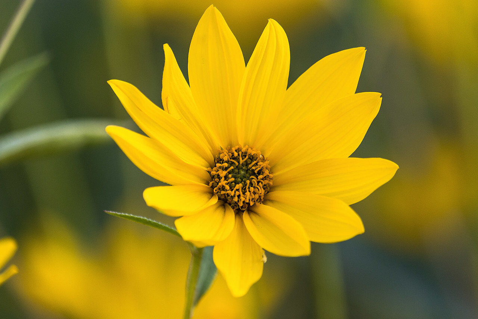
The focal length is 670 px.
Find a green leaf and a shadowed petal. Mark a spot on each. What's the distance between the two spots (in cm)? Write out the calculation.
Green leaf: at (146, 221), depth ≈ 13.5 cm
Shadowed petal: at (182, 98), depth ≈ 15.8 cm
Difference in the image plane ≈ 2.7 cm
Depth difference = 15.8 - 13.5 = 2.3 cm
Total distance = sqrt(difference in the image plane^2 + depth difference^2) = sqrt(2.7^2 + 2.3^2) = 3.5 cm
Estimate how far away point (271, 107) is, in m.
0.164
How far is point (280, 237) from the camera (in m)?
0.149
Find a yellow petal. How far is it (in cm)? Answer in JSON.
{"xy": [216, 75], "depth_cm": 16.0}
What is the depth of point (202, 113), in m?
0.161
